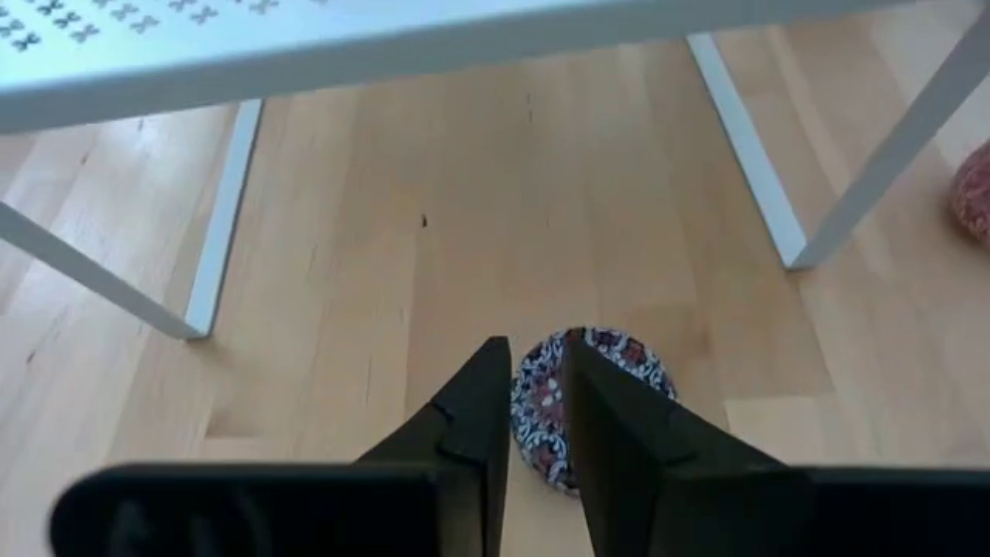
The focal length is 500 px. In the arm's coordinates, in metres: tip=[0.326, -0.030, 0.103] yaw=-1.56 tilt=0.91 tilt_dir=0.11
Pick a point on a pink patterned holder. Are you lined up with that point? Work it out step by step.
Pink patterned holder: pixel (537, 396)
Where the gripper would land if it went straight down: (549, 446)
Offset right in the image ≈ -0.004 m
Offset up in the image ≈ 0.018 m
Image right, in the arm's axes = (cos(yaw), sin(yaw)) = (cos(-1.56), sin(-1.56)) = (0.011, -1.000)
Image up, in the arm's axes = (-sin(yaw), cos(yaw)) = (1.000, 0.011)
Move = offset right · image right + offset up · image up = -0.004 · (0.011, -1.000) + 0.018 · (1.000, 0.011) = (0.018, 0.004) m
Goal = tip + move = (0.326, -0.030) + (0.018, 0.004) = (0.344, -0.026) m
Distance to move = √(0.018² + 0.004²) = 0.018 m
Lined up (within 0.02 m)? 0.018 < 0.02, so yes
